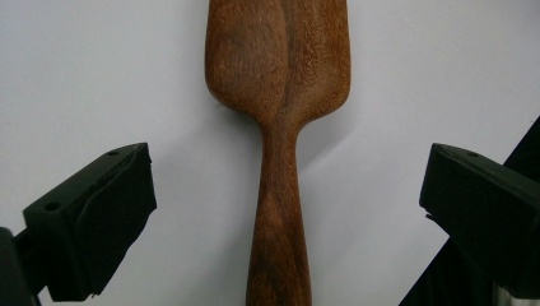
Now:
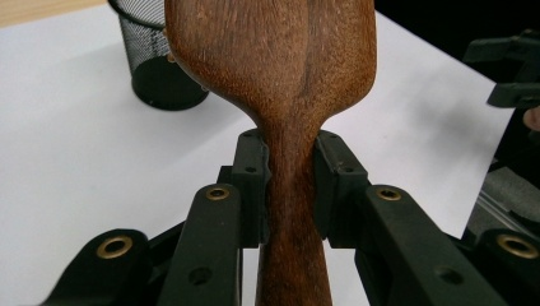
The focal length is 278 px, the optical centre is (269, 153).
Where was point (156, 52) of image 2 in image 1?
out of view
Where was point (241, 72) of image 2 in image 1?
moved
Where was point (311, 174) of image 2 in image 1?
on the gripper
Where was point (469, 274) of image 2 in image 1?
on the gripper
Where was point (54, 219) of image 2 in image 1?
[95, 14]
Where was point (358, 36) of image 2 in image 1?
moved
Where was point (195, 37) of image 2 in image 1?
moved
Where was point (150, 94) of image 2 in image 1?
out of view
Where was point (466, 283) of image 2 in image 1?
on the gripper
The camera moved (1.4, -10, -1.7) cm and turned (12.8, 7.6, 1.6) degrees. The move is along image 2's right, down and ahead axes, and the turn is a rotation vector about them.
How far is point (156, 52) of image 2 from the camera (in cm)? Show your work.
Same point in image 1: out of view, so can't triangulate
Depth ≈ 22.9 cm
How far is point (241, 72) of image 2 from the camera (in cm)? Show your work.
Same point in image 1: it moved, so can't triangulate
Depth ≈ 7.3 cm
